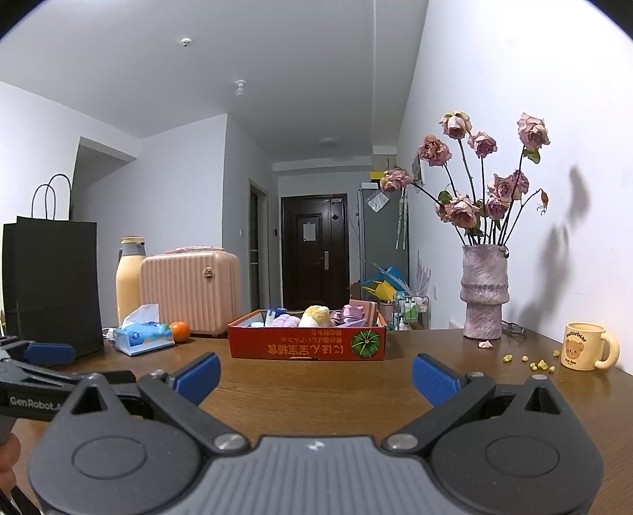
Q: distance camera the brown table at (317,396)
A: 427 mm
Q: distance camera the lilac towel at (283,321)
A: 656 mm
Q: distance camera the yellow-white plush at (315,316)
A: 667 mm
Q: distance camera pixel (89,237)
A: 572 mm
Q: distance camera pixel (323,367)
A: 555 mm
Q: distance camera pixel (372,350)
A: 582 mm
